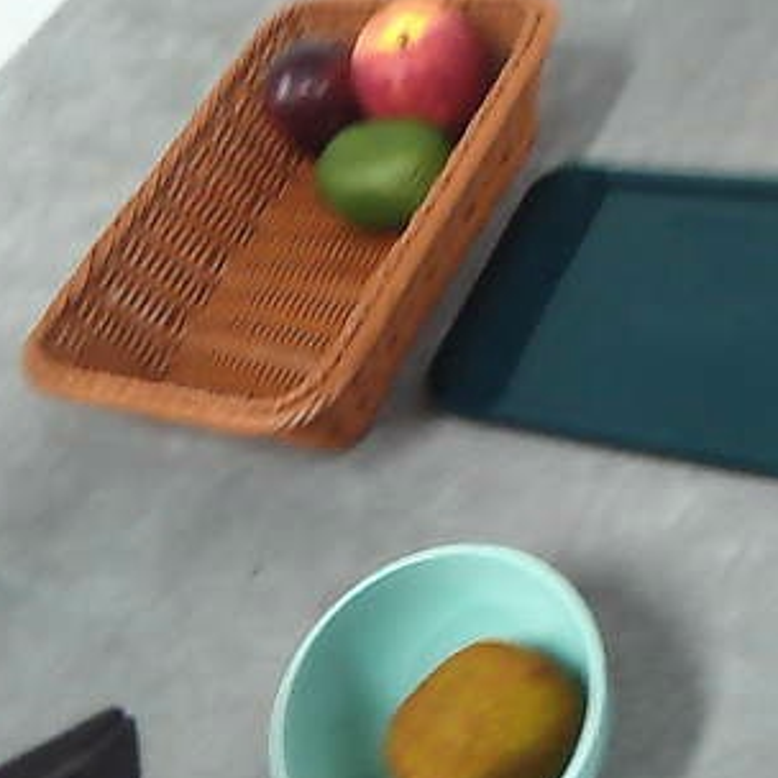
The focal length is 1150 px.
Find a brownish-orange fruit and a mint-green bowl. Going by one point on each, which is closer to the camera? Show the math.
Brownish-orange fruit: at (479, 743), depth ≈ 39.3 cm
Mint-green bowl: at (446, 597), depth ≈ 43.4 cm
Compare the depths: 39.3 < 43.4
Answer: brownish-orange fruit
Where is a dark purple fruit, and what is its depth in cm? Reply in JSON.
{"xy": [310, 72], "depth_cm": 60.6}
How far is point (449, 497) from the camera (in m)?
0.510
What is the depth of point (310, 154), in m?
0.635
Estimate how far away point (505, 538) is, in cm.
48.9
